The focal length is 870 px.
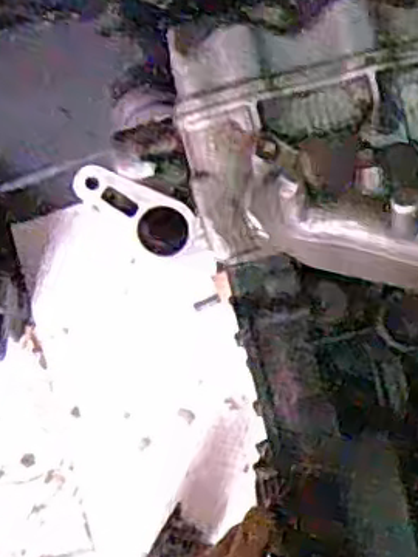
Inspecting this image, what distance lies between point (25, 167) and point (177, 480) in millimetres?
306

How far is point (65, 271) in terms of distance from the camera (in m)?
0.827

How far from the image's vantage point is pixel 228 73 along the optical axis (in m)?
0.526

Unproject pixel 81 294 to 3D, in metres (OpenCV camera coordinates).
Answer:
(-0.116, 0.016, 0.820)

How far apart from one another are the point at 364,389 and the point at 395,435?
34 mm

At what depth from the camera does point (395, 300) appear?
515 mm

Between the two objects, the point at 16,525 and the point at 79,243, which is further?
the point at 79,243

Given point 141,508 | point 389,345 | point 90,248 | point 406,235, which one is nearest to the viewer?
point 406,235

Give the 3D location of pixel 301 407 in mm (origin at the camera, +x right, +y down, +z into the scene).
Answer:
(56, 78, 520)

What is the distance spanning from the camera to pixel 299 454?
51.9cm

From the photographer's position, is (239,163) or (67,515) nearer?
(239,163)

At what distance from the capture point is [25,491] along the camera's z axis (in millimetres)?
759

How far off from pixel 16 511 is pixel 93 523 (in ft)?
0.221

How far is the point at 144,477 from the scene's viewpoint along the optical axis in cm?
74.1

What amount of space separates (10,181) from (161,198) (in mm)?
297

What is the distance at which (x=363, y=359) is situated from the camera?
517mm

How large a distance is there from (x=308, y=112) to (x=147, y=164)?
0.369 feet

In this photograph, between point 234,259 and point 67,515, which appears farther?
point 67,515

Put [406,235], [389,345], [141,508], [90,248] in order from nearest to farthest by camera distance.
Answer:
[406,235]
[389,345]
[141,508]
[90,248]

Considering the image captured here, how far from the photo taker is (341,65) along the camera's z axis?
1.692 feet

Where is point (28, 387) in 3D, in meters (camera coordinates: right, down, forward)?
(-0.158, 0.097, 0.787)

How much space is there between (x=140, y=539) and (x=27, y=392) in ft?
0.544

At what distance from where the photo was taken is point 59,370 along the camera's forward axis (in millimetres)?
796
